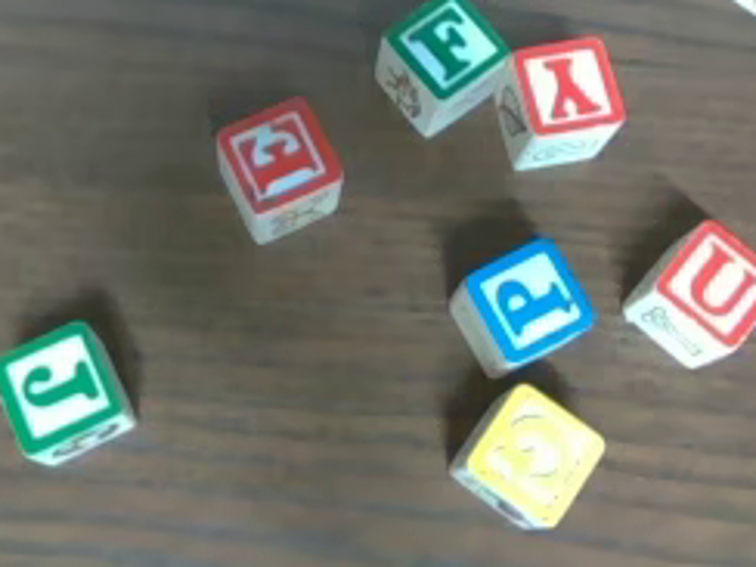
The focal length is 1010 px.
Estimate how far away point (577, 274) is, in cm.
33.0
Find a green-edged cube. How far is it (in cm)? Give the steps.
Pixel: (63, 395)
Edge pixels: (37, 342), (88, 451)
Size in the image = sqrt((88 - 37)**2 + (451 - 342)**2) = 120 px
Physical size ~ 3.5 cm
Depth = focal length * physical size / size in the image = 1010 * 3.5 / 120 = 29.5 cm
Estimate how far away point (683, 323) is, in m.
0.302
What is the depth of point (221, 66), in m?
0.345
